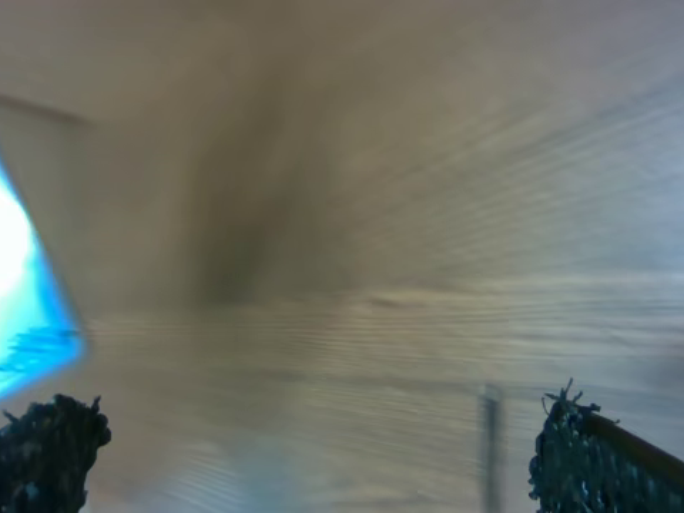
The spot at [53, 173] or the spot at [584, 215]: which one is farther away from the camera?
the spot at [53, 173]
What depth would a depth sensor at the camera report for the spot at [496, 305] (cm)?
33.4 cm
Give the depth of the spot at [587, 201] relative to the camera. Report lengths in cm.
29.8 cm
